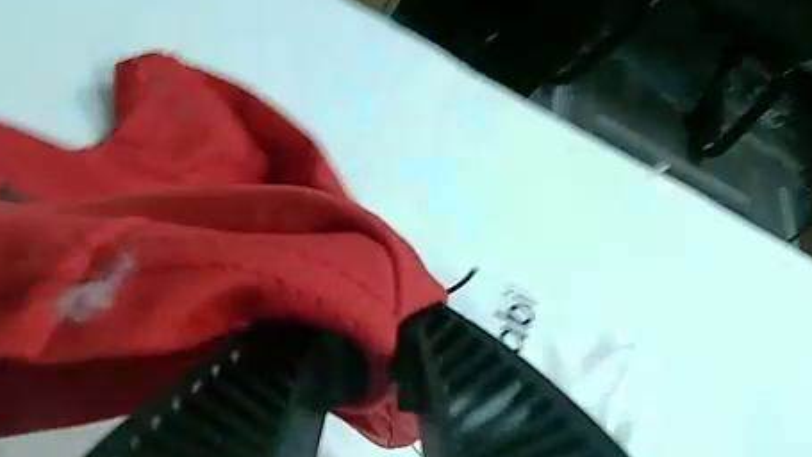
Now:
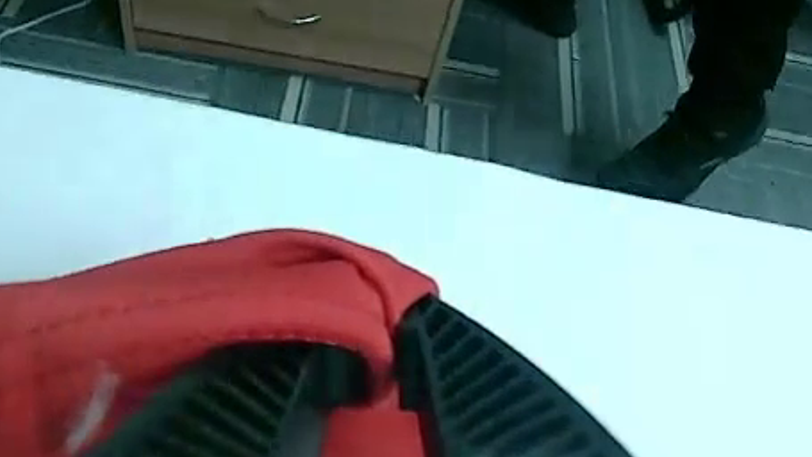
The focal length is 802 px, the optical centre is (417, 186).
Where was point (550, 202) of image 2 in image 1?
[464, 78]
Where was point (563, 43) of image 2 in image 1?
hidden
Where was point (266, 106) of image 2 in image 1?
hidden
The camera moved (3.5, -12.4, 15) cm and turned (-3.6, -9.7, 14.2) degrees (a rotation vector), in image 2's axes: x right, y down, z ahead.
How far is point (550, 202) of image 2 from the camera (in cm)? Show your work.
Same point in image 1: (464, 78)
Lens distortion: small
Corrected for the turn = (464, 78) rotated by (3.6, 9.7, -14.2) degrees = (567, -2)
Disparity in y = -2 − 202 = -204 px
Pixels from centre = -2 − 186 = -188 px
Depth = (focal length × move down − pixels from centre × move ahead) ÷ disparity = (802 × (-12.4) − (-188) × 15) ÷ (-204) = (-9944.8 − (-2820)) ÷ (-204) = -7124.8 ÷ (-204) = 34.9 cm
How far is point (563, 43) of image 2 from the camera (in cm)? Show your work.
Same point in image 1: hidden, so can't triangulate
Estimated depth ≈ 154.7 cm
